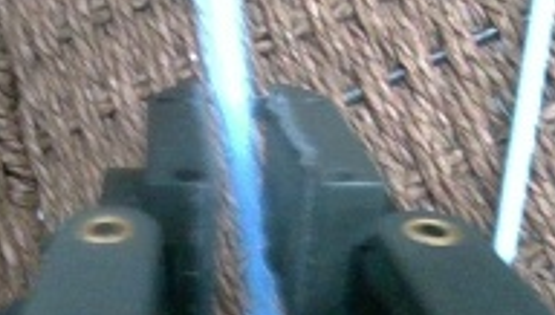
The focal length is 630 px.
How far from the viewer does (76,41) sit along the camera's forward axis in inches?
6.53

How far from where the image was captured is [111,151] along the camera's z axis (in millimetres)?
161

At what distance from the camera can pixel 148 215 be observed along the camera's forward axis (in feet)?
0.270

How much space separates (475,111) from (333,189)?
84 mm

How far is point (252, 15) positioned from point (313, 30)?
0.016 m

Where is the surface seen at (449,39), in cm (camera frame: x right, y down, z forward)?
(4.1, -2.9, 16.2)

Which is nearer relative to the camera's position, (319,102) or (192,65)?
(319,102)

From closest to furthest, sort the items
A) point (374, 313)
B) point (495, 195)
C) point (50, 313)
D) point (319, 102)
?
point (50, 313)
point (374, 313)
point (319, 102)
point (495, 195)

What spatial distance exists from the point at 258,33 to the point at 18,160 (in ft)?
0.234

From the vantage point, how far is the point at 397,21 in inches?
6.44

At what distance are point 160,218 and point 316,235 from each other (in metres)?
0.021

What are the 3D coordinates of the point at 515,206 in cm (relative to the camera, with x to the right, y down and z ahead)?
(5.5, 1.2, 15.4)

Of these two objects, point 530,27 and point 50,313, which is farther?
point 530,27

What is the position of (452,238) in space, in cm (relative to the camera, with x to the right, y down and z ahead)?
(2.2, 1.0, 8.2)

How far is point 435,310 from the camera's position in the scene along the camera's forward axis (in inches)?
2.68

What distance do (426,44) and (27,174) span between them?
10.7 centimetres

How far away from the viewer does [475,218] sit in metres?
0.154

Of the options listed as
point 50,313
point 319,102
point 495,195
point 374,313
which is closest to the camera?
point 50,313

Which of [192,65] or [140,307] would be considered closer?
[140,307]

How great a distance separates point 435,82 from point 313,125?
2.71 inches

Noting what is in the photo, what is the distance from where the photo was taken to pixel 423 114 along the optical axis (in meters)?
0.159

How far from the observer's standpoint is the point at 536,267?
0.152 metres

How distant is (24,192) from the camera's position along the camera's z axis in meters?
0.157
